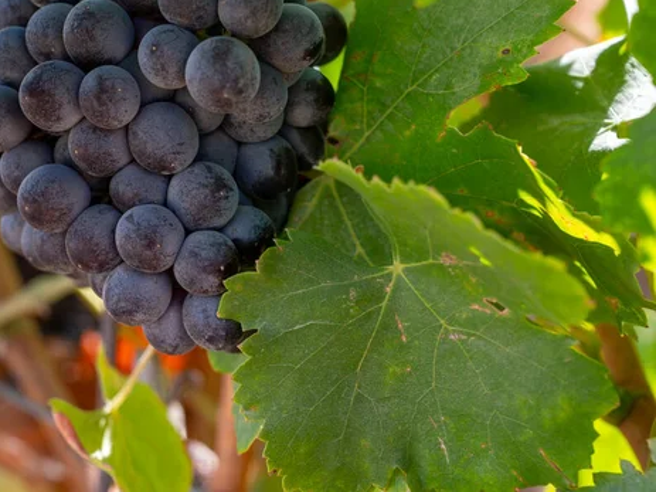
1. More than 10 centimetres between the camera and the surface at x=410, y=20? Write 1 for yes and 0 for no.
1
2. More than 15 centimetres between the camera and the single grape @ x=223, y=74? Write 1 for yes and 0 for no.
1
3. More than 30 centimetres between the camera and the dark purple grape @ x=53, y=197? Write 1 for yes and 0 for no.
0
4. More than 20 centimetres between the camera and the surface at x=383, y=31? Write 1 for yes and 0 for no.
1
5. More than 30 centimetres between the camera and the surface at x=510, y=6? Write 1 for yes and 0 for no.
0
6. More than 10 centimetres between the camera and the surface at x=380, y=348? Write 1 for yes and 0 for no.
1
